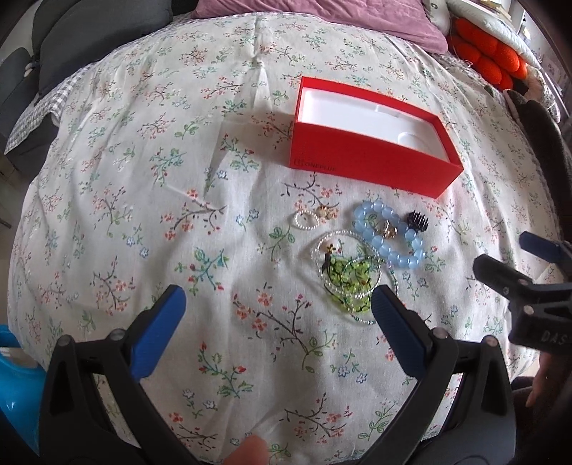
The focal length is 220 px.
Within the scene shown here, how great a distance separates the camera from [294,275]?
170mm

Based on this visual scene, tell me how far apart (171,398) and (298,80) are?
39.7 cm

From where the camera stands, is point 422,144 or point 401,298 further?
point 422,144

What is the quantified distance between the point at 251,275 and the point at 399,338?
11.9 centimetres

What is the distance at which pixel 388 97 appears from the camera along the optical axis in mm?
198

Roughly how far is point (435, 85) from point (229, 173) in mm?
473

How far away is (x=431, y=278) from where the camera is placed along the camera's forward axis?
6.63 inches

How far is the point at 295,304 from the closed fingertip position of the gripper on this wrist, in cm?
3.9

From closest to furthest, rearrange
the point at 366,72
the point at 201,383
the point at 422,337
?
the point at 422,337
the point at 201,383
the point at 366,72

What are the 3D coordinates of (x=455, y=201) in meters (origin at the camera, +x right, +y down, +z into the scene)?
(0.221, -0.030, 0.204)

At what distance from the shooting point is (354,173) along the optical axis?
0.20 meters

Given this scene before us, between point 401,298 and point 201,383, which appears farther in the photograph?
point 401,298

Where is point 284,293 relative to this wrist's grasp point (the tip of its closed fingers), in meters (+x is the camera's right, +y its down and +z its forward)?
(0.006, 0.017, 0.031)

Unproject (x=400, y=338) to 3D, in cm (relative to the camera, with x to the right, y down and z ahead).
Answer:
(5.2, 4.7, 7.3)

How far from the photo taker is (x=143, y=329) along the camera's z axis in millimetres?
67

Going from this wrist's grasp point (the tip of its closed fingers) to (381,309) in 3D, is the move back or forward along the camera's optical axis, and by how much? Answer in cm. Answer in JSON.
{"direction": "back", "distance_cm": 3.7}

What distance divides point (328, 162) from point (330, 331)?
14.7 cm

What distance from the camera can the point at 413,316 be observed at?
74 millimetres

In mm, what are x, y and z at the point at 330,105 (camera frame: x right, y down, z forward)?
(56, -126, 202)

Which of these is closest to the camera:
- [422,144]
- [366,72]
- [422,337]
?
[422,337]

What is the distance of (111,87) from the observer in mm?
304

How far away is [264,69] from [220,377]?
1.254 feet

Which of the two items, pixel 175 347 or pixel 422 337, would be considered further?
pixel 175 347

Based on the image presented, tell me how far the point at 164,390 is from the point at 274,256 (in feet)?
0.48

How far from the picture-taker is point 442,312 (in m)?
0.15

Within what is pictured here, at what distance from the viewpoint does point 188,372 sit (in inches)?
5.11

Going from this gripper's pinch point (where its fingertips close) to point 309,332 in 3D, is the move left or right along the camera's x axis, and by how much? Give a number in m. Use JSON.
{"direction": "right", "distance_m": 0.025}
